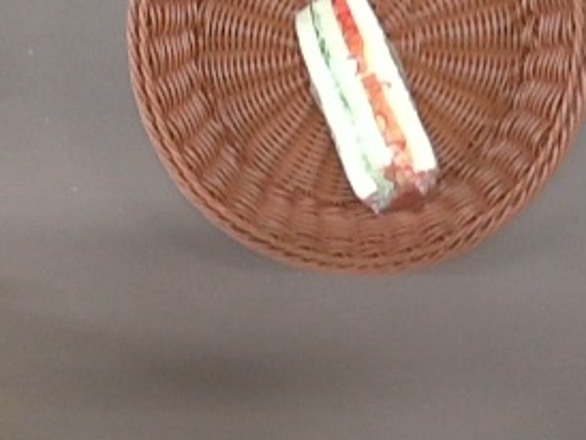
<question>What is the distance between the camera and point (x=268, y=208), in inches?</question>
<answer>Approximately 23.3 inches.</answer>
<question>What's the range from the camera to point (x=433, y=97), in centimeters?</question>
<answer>Approximately 58.1 centimeters.</answer>
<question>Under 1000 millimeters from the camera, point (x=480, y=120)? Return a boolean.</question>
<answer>True</answer>
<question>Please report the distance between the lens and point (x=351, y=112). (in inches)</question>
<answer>Approximately 19.9 inches.</answer>
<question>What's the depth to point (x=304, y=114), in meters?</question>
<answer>Approximately 0.591 meters.</answer>
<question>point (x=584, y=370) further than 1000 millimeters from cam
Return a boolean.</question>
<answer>False</answer>
